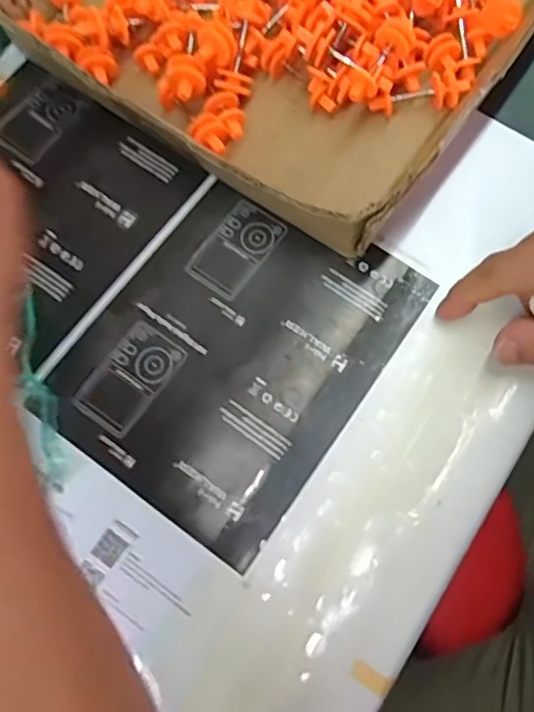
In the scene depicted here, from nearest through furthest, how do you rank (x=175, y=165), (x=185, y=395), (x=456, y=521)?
(x=456, y=521) < (x=185, y=395) < (x=175, y=165)

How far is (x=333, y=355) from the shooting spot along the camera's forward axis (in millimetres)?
311

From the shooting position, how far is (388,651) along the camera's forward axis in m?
0.273

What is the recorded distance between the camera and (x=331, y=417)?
305 mm

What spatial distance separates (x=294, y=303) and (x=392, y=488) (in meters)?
0.111

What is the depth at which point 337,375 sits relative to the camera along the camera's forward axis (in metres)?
0.308

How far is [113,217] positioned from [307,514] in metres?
0.201

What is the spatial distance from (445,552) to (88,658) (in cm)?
17.0

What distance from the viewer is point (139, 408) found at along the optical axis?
317 mm

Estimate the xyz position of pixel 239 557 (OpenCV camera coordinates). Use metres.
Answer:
(-0.011, 0.097, 0.295)

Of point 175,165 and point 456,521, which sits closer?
point 456,521

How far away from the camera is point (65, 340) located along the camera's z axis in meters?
0.328

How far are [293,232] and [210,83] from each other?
0.333ft

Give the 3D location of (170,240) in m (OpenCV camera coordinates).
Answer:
(-0.054, -0.068, 0.340)

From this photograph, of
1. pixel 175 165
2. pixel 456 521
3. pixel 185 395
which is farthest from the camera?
pixel 175 165

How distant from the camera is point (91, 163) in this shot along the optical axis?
1.168 ft

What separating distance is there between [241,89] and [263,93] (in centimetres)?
1.8

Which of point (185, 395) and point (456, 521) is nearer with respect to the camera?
point (456, 521)

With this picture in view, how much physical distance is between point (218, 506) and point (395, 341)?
12.5cm

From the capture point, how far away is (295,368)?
0.312 meters

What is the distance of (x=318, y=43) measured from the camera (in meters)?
0.312

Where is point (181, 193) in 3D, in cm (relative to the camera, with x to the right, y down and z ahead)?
(-4.9, -9.8, 34.6)
